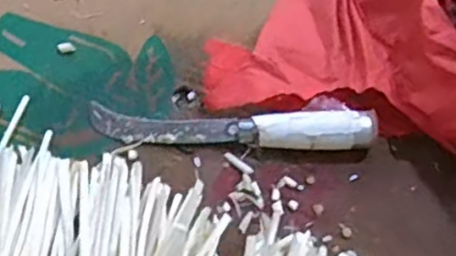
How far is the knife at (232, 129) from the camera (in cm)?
43.2
